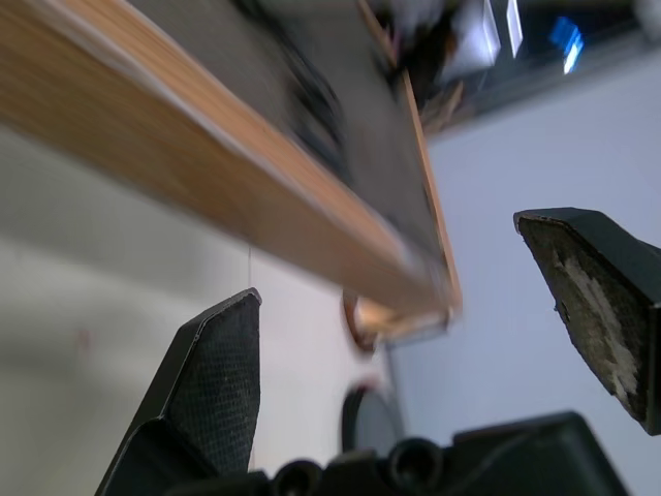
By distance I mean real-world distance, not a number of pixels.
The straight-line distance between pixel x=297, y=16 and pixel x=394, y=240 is 10 centimeters.
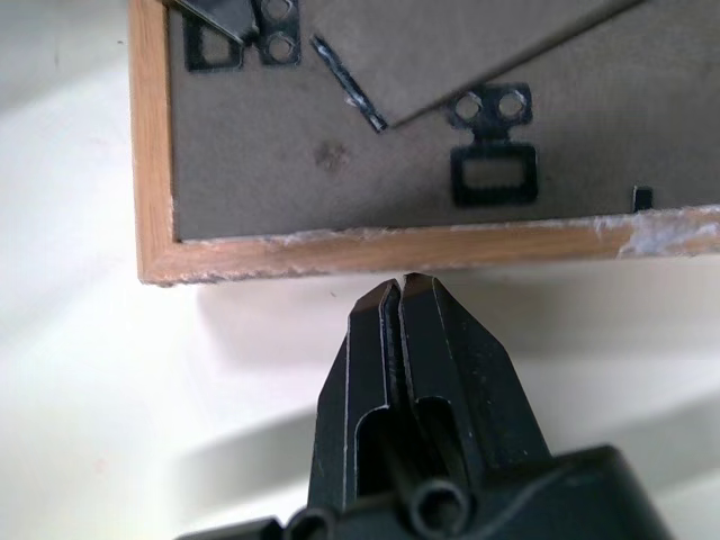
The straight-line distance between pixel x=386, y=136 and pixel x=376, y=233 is 2 centimeters.
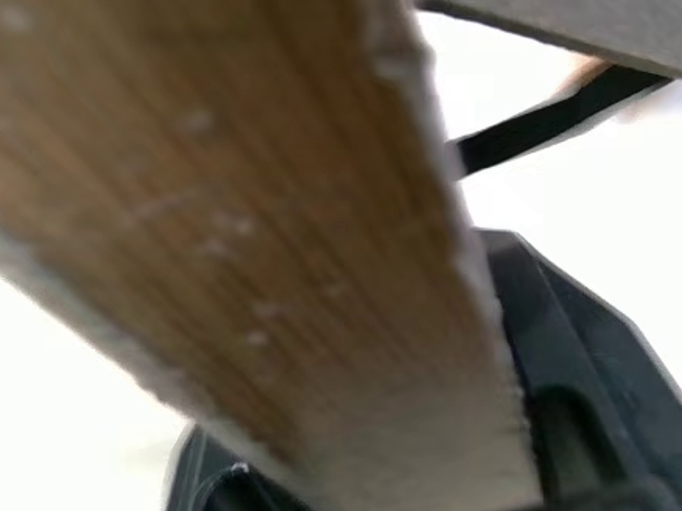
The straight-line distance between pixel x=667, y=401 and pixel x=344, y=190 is 4 centimeters.
